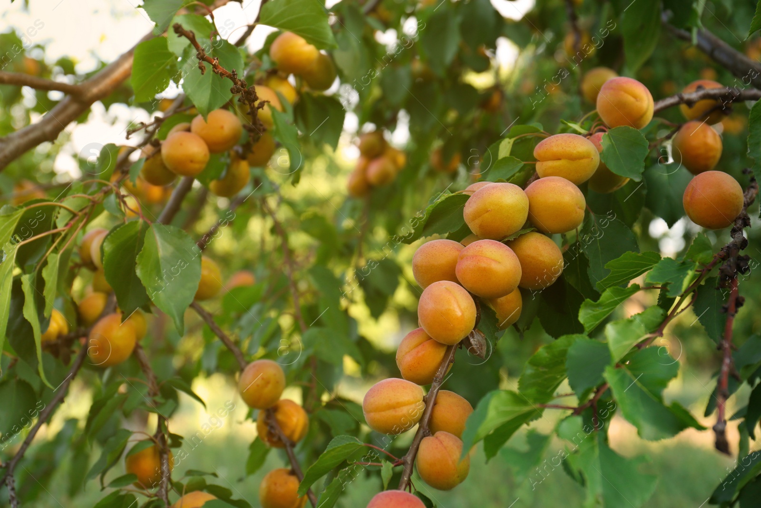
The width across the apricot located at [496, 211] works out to 4.7 cm.
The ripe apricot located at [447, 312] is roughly 4.3 cm across.
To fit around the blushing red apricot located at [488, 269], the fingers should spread 4.4 cm.
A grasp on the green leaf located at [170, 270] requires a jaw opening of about 5.3 cm.
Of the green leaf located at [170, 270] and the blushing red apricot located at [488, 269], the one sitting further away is the green leaf.
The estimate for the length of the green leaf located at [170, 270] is 9.3 cm.
